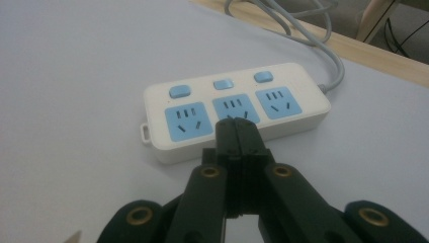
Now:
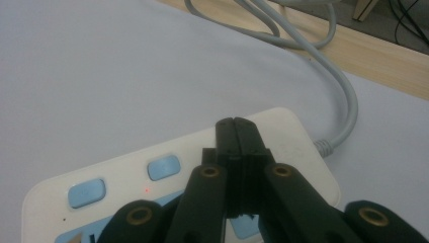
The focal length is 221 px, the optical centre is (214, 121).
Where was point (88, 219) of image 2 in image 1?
[182, 103]
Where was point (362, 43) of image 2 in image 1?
[351, 44]
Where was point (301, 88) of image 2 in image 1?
[306, 63]
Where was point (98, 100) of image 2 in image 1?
[170, 59]
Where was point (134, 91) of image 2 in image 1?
[193, 56]
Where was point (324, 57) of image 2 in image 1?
[322, 43]
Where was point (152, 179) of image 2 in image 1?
[217, 89]
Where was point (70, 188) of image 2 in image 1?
[170, 88]
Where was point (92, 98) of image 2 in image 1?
[166, 58]
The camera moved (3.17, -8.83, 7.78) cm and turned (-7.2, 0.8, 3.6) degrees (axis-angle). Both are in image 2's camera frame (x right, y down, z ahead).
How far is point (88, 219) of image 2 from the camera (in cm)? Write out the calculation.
Match in image 1: (182, 103)
Lens distortion: small
With the camera's turn undone = (182, 103) rotated by (7.2, -0.8, -3.6) degrees = (176, 77)
Parallax in y = 77 - 219 = -142 px
Pixels from centre = 77 - 121 = -44 px
Depth = (focal length * move down - pixels from centre * move ahead) / parallax = (221 * (-8.83) - (-44) * 7.78) / (-142) = (-1951.43 - (-342.32)) / (-142) = -1609.11 / (-142) = 11.3 cm
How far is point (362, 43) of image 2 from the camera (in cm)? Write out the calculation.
Match in image 1: (351, 44)
Lens distortion: small
With the camera's turn undone = (351, 44) rotated by (7.2, -0.8, -3.6) degrees = (348, 3)
Parallax in y = 3 - 43 = -40 px
Pixels from centre = 3 - 121 = -118 px
Depth = (focal length * move down - pixels from centre * move ahead) / parallax = (221 * (-8.83) - (-118) * 7.78) / (-40) = (-1951.43 - (-918.04)) / (-40) = -1033.39 / (-40) = 25.8 cm
